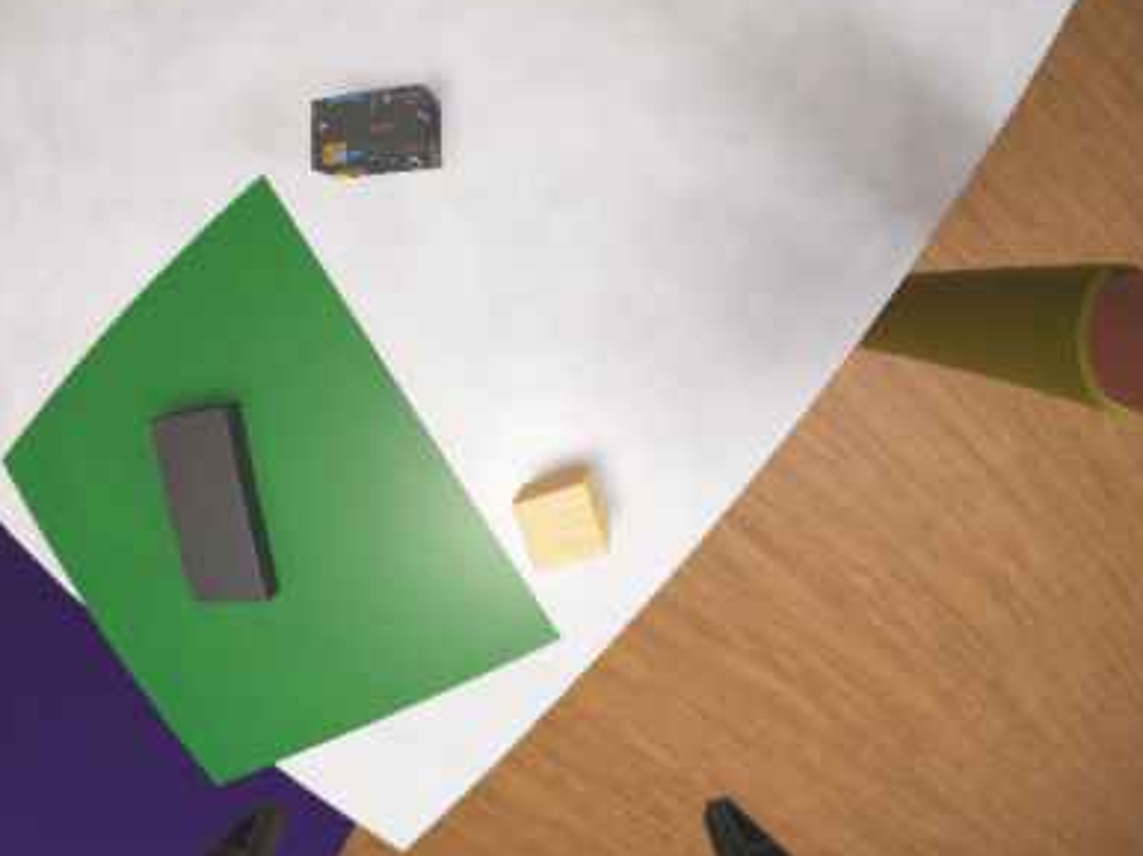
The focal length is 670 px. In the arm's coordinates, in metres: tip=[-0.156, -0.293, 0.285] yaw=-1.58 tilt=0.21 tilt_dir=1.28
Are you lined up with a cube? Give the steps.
Cube: at (561, 519)
Going straight down, the gripper lands at: (574, 530)
Error right in the image ≈ -0.006 m
Error up in the image ≈ 0.005 m
Image right, in the arm's axes = (cos(yaw), sin(yaw)) = (cos(-1.58), sin(-1.58)) = (-0.009, -1.000)
Image up, in the arm's axes = (-sin(yaw), cos(yaw)) = (1.000, -0.009)
Move = error right × image right + error up × image up = -0.006 × (-0.009, -1.000) + 0.005 × (1.000, -0.009) = (0.005, 0.006) m
Goal = tip + move = (-0.156, -0.293) + (0.005, 0.006) = (-0.151, -0.287) m
Length of the move = √(0.005² + 0.006²) = 0.008 m
Lined up (within 0.02 m)? 0.008 < 0.02, so yes
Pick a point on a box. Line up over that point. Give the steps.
Box: at (214, 505)
Going straight down, the gripper lands at: (574, 530)
Error right in the image ≈ -0.221 m
Error up in the image ≈ -0.003 m
Image right, in the arm's axes = (cos(yaw), sin(yaw)) = (cos(-1.58), sin(-1.58)) = (-0.009, -1.000)
Image up, in the arm's axes = (-sin(yaw), cos(yaw)) = (1.000, -0.009)
Move = error right × image right + error up × image up = -0.221 × (-0.009, -1.000) + (-0.003) × (1.000, -0.009) = (-0.001, 0.221) m
Goal = tip + move = (-0.156, -0.293) + (-0.001, 0.221) = (-0.157, -0.072) m
Length of the move = √((-0.001)² + 0.221²) = 0.221 m
Lined up before moving (within 0.02 m)? 0.221 ≥ 0.02, so no
